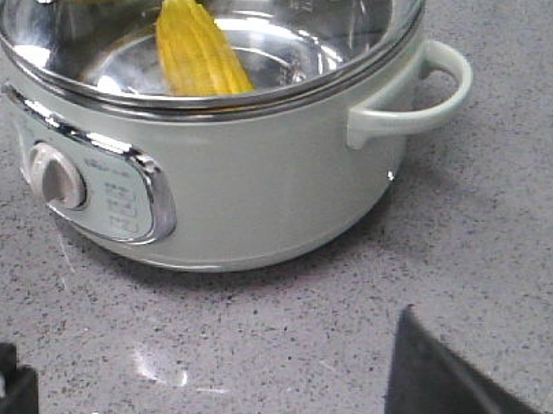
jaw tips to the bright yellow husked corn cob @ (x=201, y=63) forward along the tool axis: 31.1 centimetres
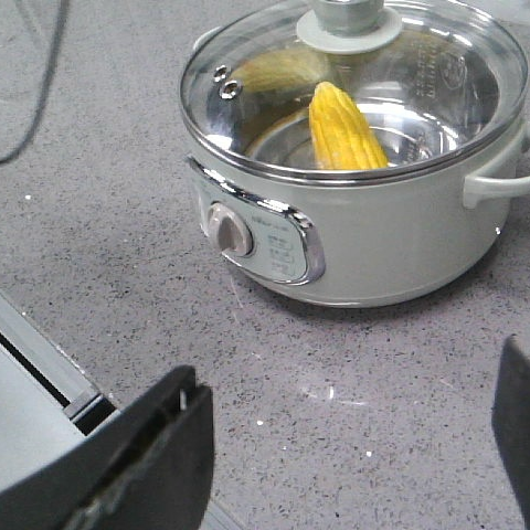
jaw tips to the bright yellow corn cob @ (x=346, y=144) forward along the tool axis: 30.7 centimetres
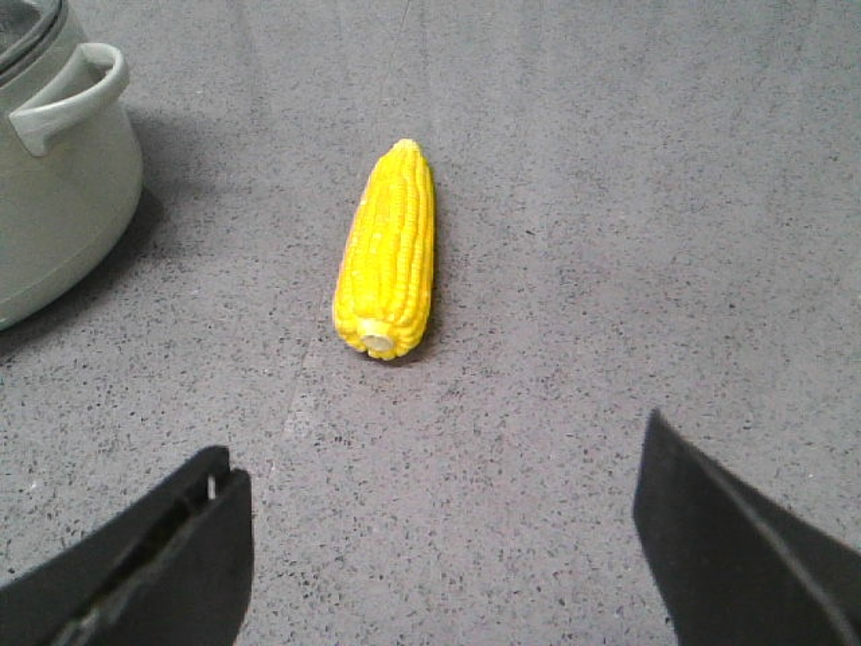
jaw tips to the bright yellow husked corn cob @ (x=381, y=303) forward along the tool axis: 21.8 centimetres
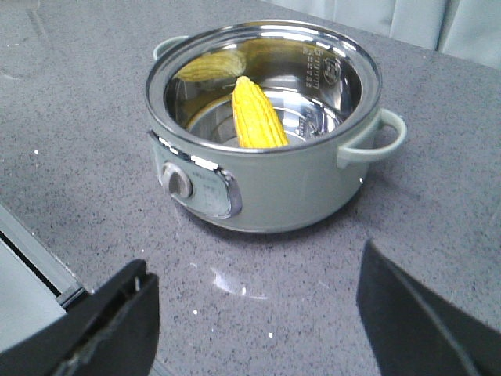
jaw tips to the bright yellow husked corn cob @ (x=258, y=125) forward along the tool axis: 30.4 centimetres
